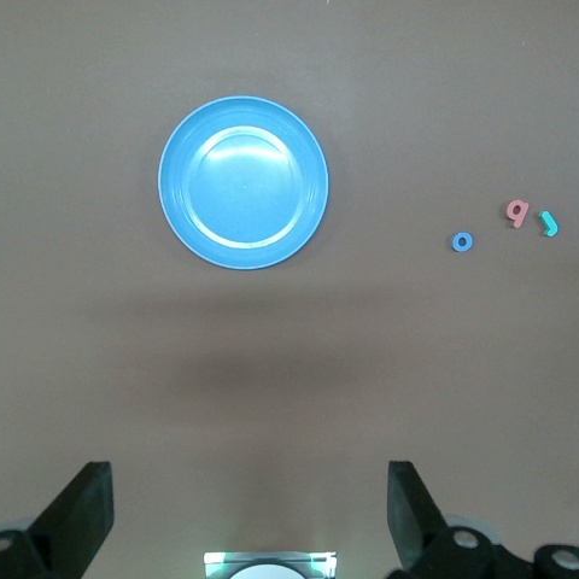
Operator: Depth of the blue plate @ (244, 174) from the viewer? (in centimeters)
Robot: Approximately 55.8 cm.
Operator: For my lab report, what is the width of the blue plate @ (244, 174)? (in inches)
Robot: Approximately 7.7 in.
